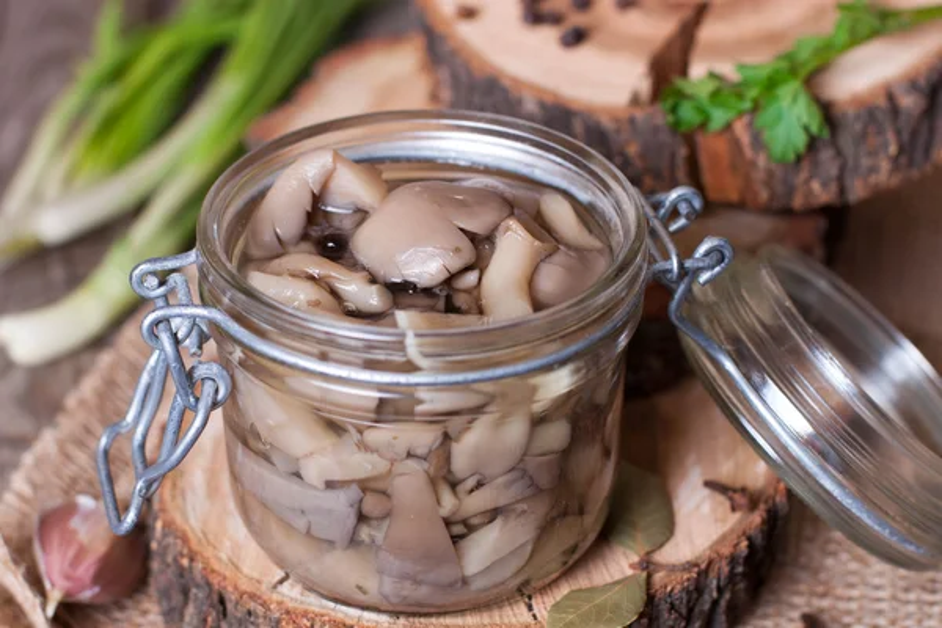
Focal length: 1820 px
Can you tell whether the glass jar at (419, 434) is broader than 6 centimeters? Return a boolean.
true
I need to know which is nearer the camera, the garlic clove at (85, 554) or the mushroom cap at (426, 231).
the mushroom cap
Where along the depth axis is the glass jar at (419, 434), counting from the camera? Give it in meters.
0.352 meters
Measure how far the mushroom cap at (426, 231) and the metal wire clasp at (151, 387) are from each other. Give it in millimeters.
68 millimeters
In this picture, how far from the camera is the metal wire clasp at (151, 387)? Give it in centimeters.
38.1 centimeters
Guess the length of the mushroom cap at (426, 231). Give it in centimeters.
3.2 centimeters
